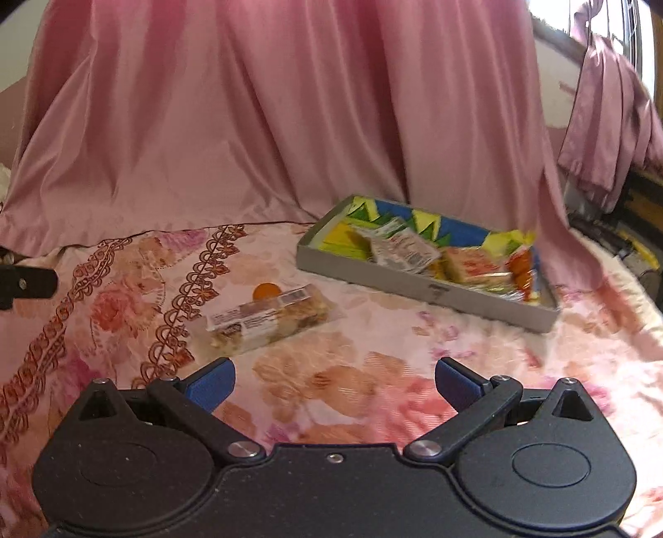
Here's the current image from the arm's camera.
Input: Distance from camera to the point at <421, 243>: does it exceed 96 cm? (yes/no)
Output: No
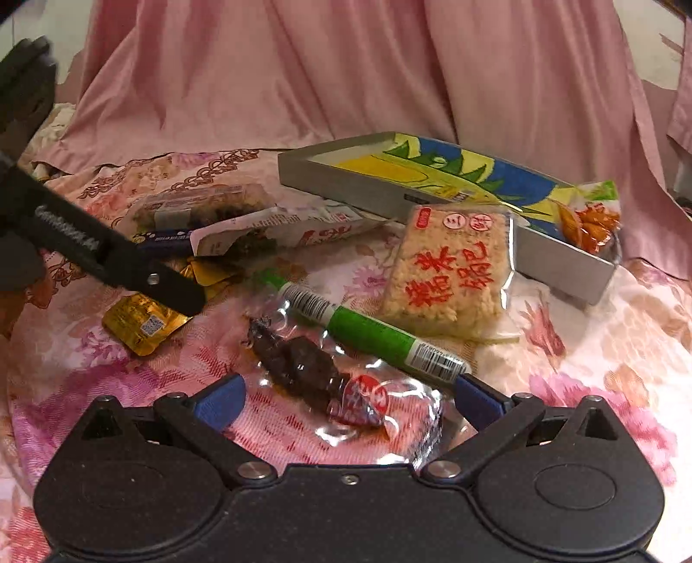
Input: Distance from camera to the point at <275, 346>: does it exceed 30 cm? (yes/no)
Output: No
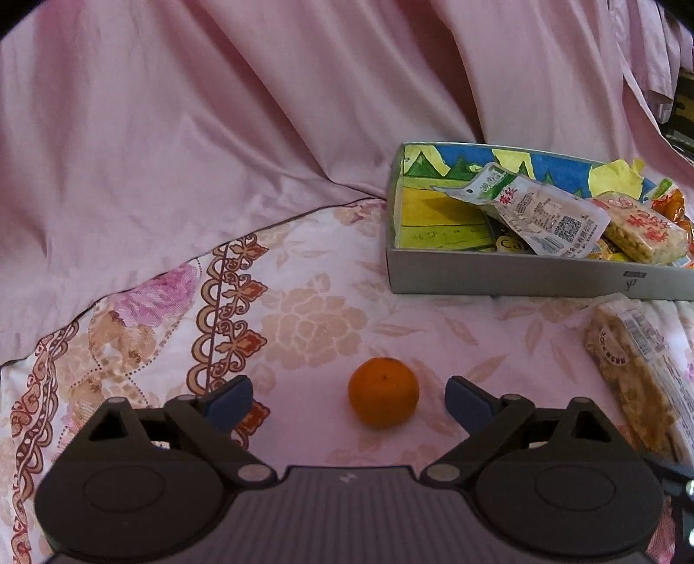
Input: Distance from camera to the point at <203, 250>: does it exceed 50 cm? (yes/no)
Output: No
